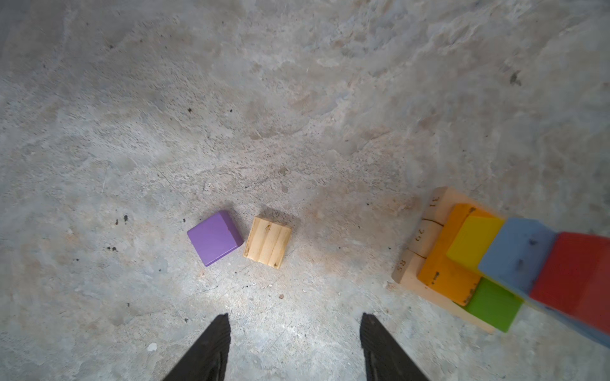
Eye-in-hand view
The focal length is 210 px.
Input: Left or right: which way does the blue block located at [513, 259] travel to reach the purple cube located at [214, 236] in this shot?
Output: Left.
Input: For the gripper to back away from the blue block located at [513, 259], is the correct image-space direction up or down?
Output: Down.
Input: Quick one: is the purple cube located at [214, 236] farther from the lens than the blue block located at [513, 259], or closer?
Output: Farther.
